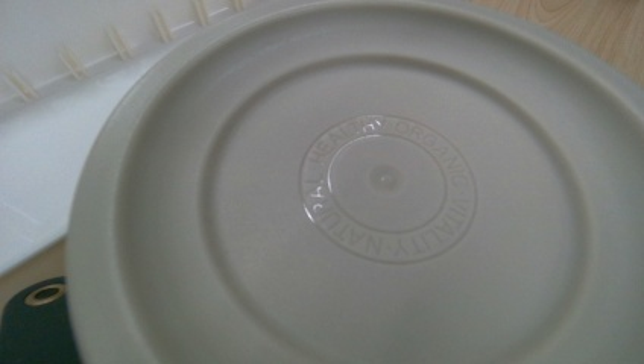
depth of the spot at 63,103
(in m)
About 0.167 m from the camera.

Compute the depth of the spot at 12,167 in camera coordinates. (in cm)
14.7 cm or so.

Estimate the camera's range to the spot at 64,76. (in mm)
I'd say 170 mm.

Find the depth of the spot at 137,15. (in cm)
Maybe 17.9 cm.

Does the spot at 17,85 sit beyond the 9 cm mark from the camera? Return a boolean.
True

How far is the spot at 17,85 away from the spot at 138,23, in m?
Roughly 0.066 m.

